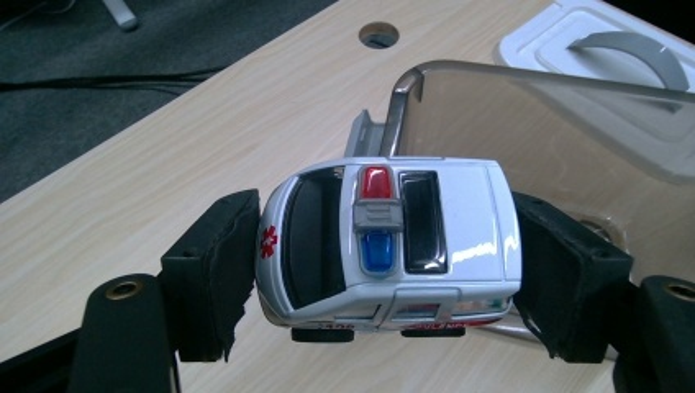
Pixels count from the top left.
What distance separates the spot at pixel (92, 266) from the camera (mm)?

310 mm, roughly.

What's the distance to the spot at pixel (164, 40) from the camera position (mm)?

It's 1370 mm away.

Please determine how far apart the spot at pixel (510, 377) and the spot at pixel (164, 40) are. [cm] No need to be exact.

approx 157 cm

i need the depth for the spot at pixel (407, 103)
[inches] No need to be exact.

9 in, roughly.

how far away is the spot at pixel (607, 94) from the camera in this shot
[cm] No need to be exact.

Around 22 cm.

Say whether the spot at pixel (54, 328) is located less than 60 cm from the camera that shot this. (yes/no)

Yes

